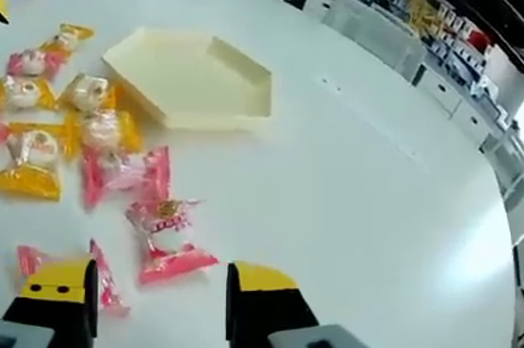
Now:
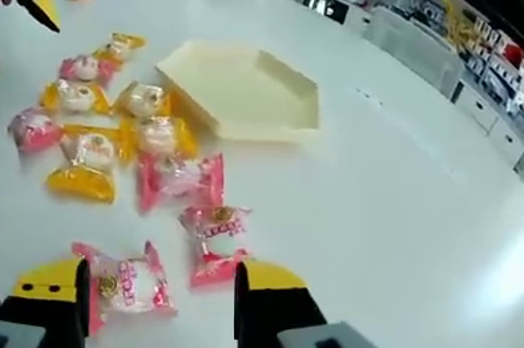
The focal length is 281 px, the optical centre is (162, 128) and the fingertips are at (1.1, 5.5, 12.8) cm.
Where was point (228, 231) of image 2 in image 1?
[173, 226]
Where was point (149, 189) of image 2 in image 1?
[94, 185]
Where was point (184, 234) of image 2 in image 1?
[131, 230]
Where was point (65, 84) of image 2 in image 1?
[11, 80]
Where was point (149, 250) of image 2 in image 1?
[94, 249]
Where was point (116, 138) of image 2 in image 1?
[60, 134]
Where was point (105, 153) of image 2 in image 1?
[49, 150]
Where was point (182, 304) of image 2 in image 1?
[133, 303]
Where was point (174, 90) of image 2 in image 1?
[120, 82]
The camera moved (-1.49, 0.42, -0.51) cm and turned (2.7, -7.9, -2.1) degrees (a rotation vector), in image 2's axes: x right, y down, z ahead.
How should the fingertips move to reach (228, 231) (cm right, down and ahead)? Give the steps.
Same point in image 1: (173, 226)
Lens distortion: too large to triangulate
Depth by eye ≈ 17.4 cm
Right of the camera ≈ 4.4 cm
Down from the camera ≈ 6.8 cm
From the fingertips = (right, down, depth) − fingertips = (4.4, 6.8, 17.4) − (1.1, 5.5, 12.8) = (3.3, 1.3, 4.6) cm
Is that point where the fingertips would close? no
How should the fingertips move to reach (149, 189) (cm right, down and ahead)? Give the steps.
Same point in image 1: (94, 185)
Lens distortion: too large to triangulate
Depth by eye ≈ 21.1 cm
Right of the camera = (x − centre x) × depth / focal length = (149 − 162) × 21.1 / 281 = -1.0 cm
Down from the camera = (y − centre y) × depth / focal length = (189 − 128) × 21.1 / 281 = 4.6 cm
From the fingertips = (right, down, depth) − fingertips = (-1.0, 4.6, 21.1) − (1.1, 5.5, 12.8) = (-2.1, -0.9, 8.3) cm
Is that point where the fingertips would close? no
